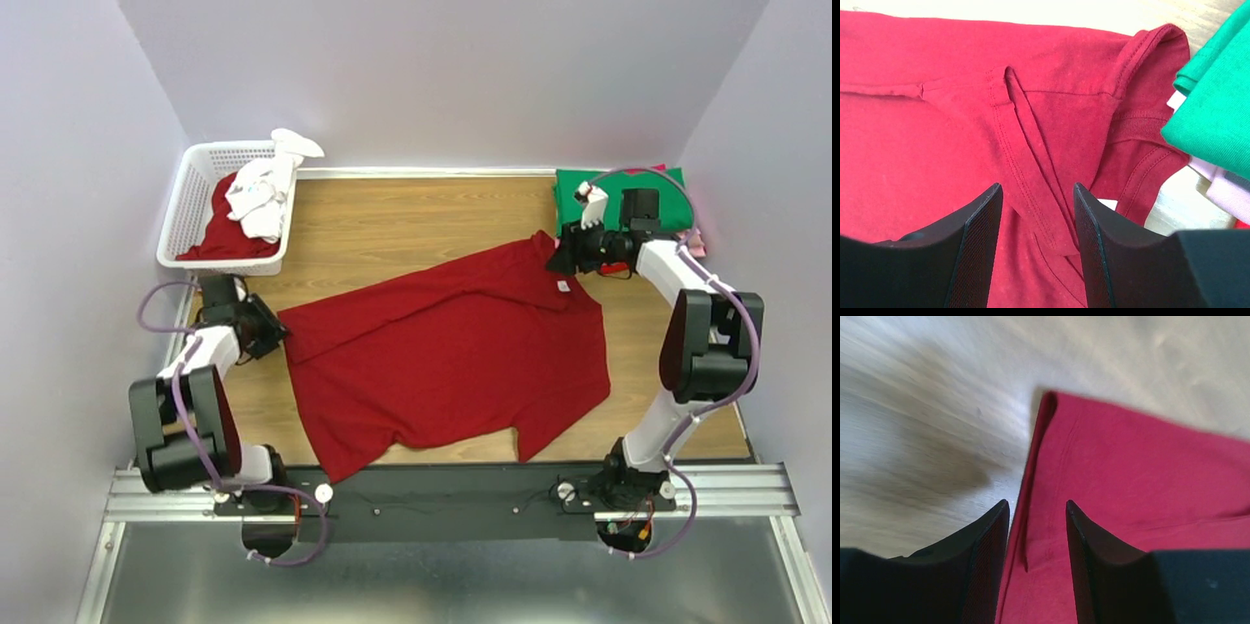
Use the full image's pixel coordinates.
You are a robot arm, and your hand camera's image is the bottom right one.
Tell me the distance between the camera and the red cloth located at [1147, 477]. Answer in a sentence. The camera is separated from the red cloth located at [1147, 477] by 8.8 in.
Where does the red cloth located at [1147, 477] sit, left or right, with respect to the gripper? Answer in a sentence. To bring the tool in line with the red cloth located at [1147, 477], nudge it right.
